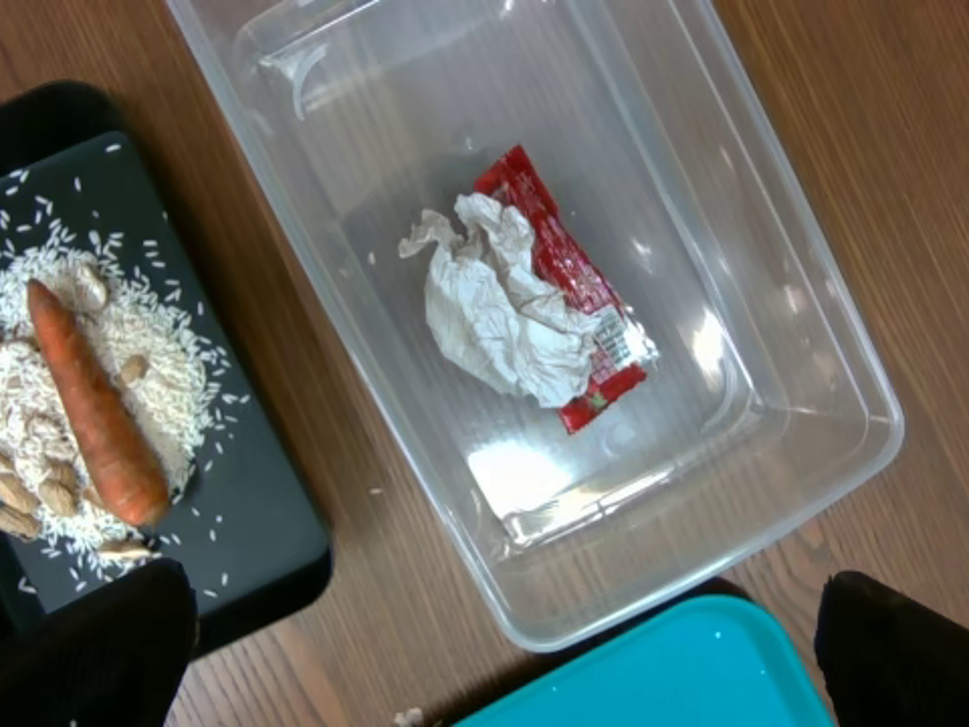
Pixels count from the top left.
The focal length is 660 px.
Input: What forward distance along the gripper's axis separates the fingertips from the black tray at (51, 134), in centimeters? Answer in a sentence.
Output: In the gripper's forward direction, the gap from the tips to the black tray at (51, 134) measures 27 cm.
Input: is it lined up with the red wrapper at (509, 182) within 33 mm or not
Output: yes
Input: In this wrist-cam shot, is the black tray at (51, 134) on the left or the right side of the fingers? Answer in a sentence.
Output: Aligning the TCP with the black tray at (51, 134) requires a shift to the left.
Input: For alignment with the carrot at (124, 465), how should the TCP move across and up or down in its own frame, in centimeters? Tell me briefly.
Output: Move the gripper 19 cm left and 11 cm down.
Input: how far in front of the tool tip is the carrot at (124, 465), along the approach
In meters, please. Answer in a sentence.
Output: In the pointing direction, the distance still to close between the jaws and the carrot at (124, 465) is 0.19 m.
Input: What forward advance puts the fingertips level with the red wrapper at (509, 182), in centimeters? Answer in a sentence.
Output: The forward distance from the fingertips along the gripper's pointing direction to the red wrapper at (509, 182) is 24 cm.
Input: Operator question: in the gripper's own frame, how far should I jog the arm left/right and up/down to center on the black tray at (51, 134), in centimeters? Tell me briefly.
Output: The gripper should go 23 cm left and 3 cm up.
